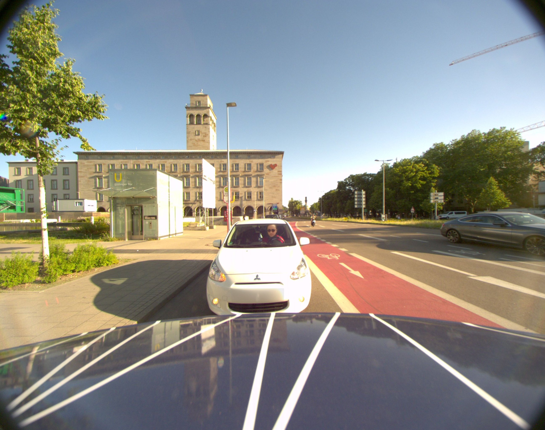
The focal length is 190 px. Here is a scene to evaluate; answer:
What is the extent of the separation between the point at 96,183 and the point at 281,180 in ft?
175

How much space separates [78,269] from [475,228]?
13638mm

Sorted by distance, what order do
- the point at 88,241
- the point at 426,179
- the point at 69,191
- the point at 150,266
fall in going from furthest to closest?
the point at 69,191 → the point at 426,179 → the point at 88,241 → the point at 150,266

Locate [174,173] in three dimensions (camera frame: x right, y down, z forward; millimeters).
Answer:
(-28644, -12571, 55435)

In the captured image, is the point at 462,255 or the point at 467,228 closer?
the point at 462,255

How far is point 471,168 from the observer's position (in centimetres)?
5007

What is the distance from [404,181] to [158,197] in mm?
62183

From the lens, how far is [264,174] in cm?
5574

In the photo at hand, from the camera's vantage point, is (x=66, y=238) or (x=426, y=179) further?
(x=426, y=179)

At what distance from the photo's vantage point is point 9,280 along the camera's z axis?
3.88 m

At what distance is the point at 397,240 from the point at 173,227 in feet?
46.6

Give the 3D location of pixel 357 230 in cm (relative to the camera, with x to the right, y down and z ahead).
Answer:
(765, 122, 1738)

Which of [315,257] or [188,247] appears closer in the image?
[315,257]

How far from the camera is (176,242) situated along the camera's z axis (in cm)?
1154

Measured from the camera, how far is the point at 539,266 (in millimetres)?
5284

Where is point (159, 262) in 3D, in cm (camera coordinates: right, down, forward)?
(-395, 156, 660)

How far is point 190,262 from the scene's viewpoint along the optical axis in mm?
6663

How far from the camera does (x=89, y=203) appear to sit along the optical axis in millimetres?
45324

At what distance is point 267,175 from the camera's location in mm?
55932

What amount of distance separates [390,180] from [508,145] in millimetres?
32379

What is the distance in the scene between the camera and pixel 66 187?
5857 centimetres

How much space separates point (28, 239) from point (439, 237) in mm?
23271

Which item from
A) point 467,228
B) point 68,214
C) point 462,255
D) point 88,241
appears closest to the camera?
point 462,255
